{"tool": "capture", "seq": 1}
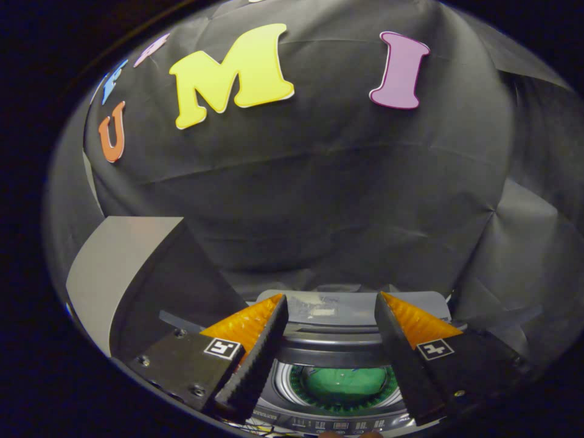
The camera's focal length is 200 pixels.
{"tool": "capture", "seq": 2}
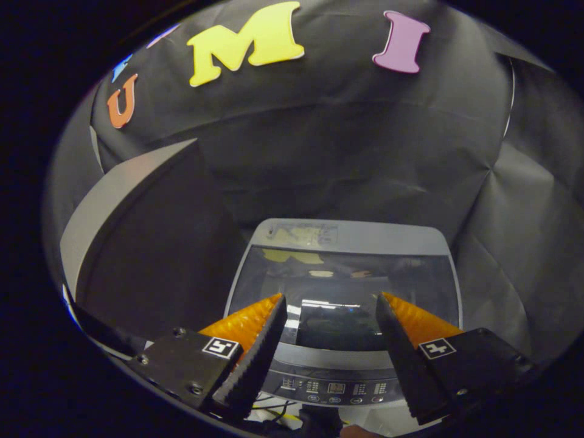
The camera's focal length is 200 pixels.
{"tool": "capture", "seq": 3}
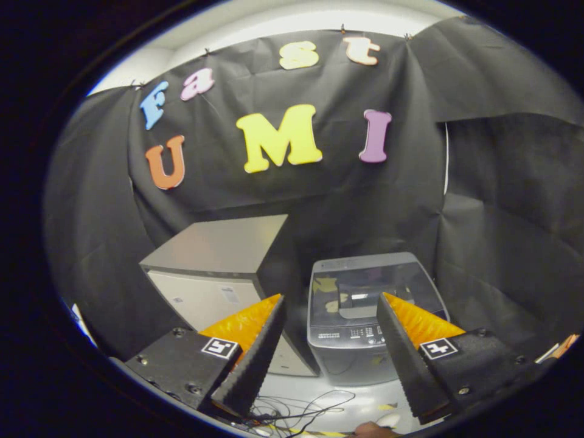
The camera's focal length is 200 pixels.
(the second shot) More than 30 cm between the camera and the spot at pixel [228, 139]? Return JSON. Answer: {"answer": true}
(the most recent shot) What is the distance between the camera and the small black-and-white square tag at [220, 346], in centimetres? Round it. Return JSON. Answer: {"answer_cm": 7}
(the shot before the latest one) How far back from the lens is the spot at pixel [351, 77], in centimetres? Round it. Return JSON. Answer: {"answer_cm": 32}
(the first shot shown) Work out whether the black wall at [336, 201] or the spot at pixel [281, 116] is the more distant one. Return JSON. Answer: {"answer": "black wall at [336, 201]"}
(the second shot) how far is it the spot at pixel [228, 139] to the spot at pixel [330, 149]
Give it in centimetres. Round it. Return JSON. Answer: {"answer_cm": 29}
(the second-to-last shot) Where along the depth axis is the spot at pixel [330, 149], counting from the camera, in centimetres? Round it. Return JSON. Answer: {"answer_cm": 49}
